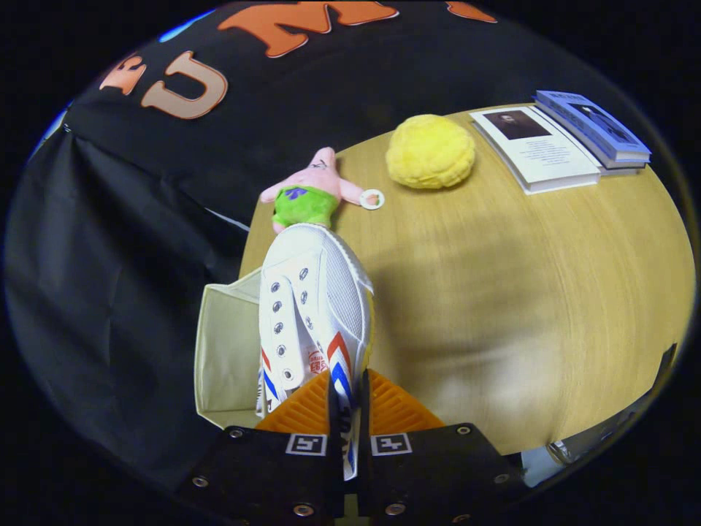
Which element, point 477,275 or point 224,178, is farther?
point 224,178

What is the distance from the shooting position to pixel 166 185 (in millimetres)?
813

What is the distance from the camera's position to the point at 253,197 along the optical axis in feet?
3.387

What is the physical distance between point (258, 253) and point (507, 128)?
0.739 meters

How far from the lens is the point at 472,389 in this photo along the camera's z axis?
0.240 metres

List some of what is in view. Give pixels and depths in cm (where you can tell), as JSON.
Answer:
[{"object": "wooden table", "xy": [504, 292], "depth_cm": 26.4}, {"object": "open beige storage box", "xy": [227, 351]}, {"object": "white canvas shoe", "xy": [313, 307]}, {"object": "small round tag", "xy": [372, 199], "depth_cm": 45.3}, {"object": "yellow fluffy ball", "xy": [430, 151], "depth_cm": 30.9}, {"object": "pink star plush toy", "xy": [311, 193], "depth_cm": 43.5}]

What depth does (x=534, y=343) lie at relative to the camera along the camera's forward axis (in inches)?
8.57

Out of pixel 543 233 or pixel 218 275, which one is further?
pixel 218 275

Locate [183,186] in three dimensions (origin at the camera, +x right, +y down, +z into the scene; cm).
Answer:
(-78.9, -42.6, 88.0)

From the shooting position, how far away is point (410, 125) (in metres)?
0.336

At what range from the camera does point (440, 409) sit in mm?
250

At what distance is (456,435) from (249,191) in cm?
115.4

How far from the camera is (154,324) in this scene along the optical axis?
2.228 feet

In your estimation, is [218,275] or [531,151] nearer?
[531,151]

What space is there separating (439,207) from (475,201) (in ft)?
0.204

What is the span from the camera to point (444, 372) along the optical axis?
0.275 metres

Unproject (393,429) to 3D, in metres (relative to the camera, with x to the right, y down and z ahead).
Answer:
(0.017, 0.076, 0.072)

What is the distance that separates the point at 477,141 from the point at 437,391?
0.508 metres
